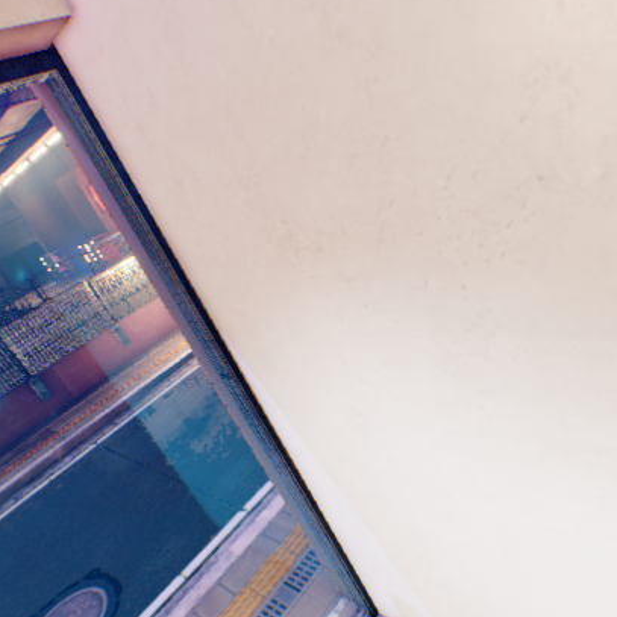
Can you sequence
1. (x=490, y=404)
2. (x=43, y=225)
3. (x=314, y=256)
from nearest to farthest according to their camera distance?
(x=490, y=404) → (x=314, y=256) → (x=43, y=225)

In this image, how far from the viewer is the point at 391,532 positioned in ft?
9.22

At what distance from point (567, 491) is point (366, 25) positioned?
1686 mm

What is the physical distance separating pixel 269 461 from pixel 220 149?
222 cm

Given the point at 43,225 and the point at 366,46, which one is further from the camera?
the point at 43,225

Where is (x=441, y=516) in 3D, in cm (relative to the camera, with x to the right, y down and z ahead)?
(70, 109, 235)

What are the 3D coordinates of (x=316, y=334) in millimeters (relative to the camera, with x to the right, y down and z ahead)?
(42, 135, 2245)

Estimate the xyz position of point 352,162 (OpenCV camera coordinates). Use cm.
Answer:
(15, -45, 163)

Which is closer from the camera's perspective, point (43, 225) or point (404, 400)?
point (404, 400)

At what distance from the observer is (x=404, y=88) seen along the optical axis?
1.40 m

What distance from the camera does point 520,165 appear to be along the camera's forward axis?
1281mm

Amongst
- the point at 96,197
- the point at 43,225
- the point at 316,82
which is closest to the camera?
the point at 316,82

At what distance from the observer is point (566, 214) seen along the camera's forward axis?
4.13 feet

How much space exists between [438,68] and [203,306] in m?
1.85

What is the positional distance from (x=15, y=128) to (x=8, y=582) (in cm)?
1655

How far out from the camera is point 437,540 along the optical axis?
2.51m

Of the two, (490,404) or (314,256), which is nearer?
(490,404)

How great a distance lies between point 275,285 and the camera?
88.8 inches

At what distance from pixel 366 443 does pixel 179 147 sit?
64.0 inches

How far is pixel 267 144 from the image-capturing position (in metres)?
1.84

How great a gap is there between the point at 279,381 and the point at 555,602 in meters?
1.79

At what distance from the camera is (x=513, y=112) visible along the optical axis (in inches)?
48.7

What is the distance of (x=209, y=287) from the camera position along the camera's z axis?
265 cm
